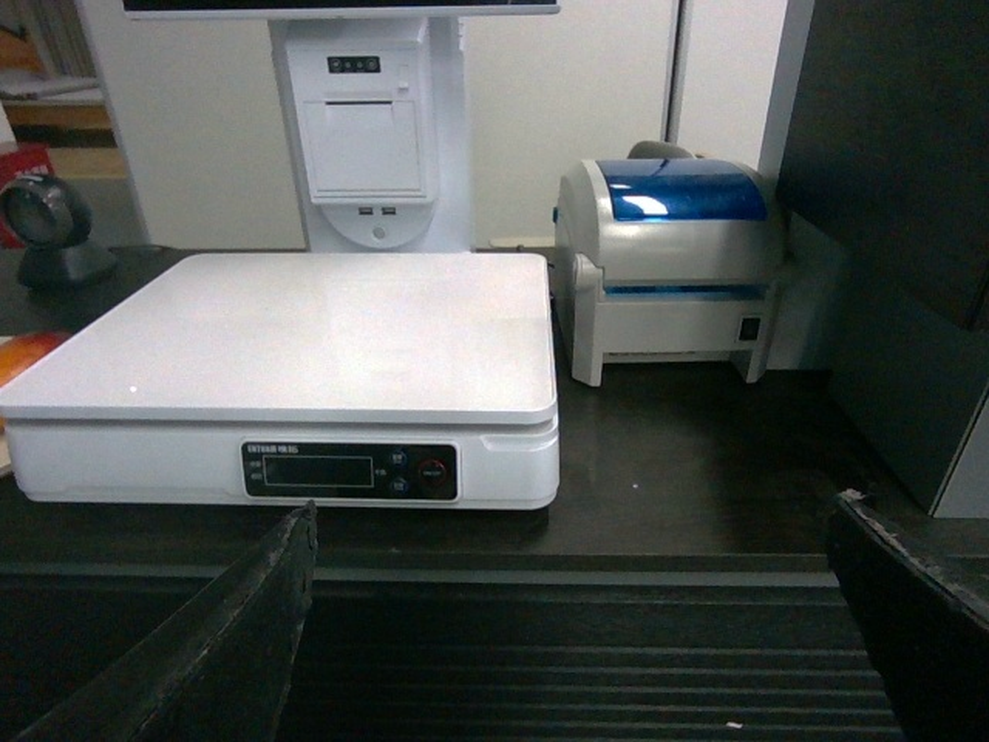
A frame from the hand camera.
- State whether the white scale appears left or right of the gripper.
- left
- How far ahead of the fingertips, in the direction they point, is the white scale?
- 23.5 centimetres
